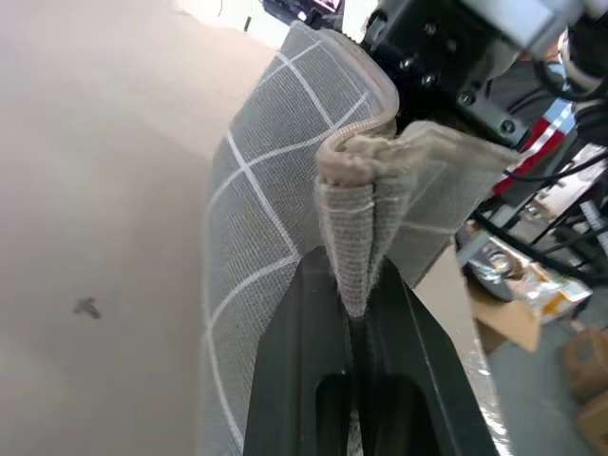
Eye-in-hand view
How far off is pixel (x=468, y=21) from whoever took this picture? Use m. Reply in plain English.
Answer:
The depth of pixel (x=468, y=21) is 0.135 m.
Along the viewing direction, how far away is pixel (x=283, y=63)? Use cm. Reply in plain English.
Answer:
Measured from the camera, pixel (x=283, y=63) is 14.3 cm away.
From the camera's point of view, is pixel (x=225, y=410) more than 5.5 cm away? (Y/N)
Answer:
Y
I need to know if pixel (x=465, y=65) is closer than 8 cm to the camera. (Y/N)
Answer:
N
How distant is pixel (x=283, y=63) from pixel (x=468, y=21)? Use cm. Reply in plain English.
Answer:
As the crow flies, pixel (x=468, y=21) to pixel (x=283, y=63) is 6.9 cm.
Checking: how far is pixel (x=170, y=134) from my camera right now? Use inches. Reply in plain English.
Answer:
The range from the camera to pixel (x=170, y=134) is 8.8 in.
